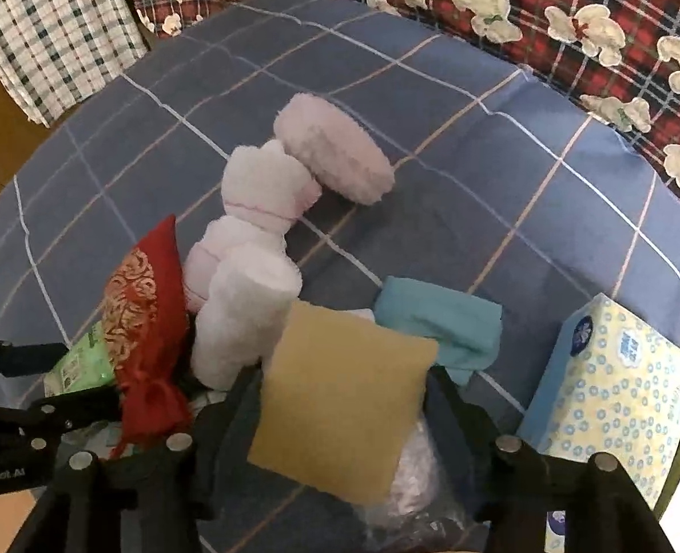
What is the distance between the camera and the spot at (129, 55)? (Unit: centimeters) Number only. 64.1
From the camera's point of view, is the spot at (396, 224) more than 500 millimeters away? no
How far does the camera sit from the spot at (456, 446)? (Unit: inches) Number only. 3.1
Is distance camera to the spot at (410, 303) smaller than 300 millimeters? yes
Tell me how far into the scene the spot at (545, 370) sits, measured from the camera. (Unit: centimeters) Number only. 17.4
